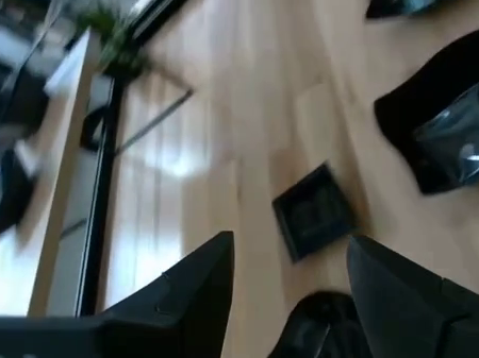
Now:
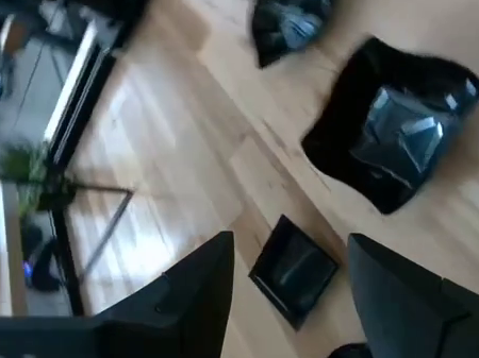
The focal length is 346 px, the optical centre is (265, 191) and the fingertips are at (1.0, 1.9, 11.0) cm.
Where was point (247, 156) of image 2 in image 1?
[315, 98]
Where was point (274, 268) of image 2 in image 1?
[295, 205]
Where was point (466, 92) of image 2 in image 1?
out of view
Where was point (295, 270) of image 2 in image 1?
[315, 212]
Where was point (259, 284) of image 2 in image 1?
[278, 213]
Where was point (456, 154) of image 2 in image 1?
out of view
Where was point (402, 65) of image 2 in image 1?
out of view
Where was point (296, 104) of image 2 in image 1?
[383, 68]
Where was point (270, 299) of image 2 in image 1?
[282, 229]
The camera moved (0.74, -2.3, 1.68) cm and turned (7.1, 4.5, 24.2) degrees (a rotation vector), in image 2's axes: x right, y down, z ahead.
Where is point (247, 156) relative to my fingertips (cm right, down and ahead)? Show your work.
In image 1: (315, 98)
Lens distortion: small
Without the rotation = (315, 98) rotated by (-7.1, -4.5, -24.2) degrees = (255, 136)
Shift in y = 136 - 156 = -20 px
Pixels from centre = 136 - 191 = -55 px
Depth = (focal length * move down - pixels from centre * move ahead) / shift = (346 * (-2.3) - (-55) * 1.68) / (-20) = (-795.8 - (-92.4)) / (-20) = -703.4 / (-20) = 35.2 cm
Right of the camera = (x - centre x) * depth / focal length = (247 - 265) * 35.2 / 346 = -1.8 cm
Down from the camera = (y - centre y) * depth / focal length = (156 - 191) * 35.2 / 346 = -3.6 cm
Offset = (right, down, depth) - fingertips = (-1.8, -3.6, 35.2) - (1.0, 1.9, 11.0) = (-2.8, -5.5, 24.2) cm
Would closing now pinch that exact spot? no
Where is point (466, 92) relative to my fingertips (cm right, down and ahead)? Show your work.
In image 1: out of view, so can't triangulate
Estimated depth ~ 18.9 cm
Right of the camera = (x - centre x) * depth / focal length = (466 - 265) * 18.9 / 346 = 11.0 cm
Down from the camera = (y - centre y) * depth / focal length = (92 - 191) * 18.9 / 346 = -5.4 cm
Offset = (right, down, depth) - fingertips = (11.0, -5.4, 18.9) - (1.0, 1.9, 11.0) = (10.0, -7.3, 7.9) cm
Would closing now pinch that exact spot? no
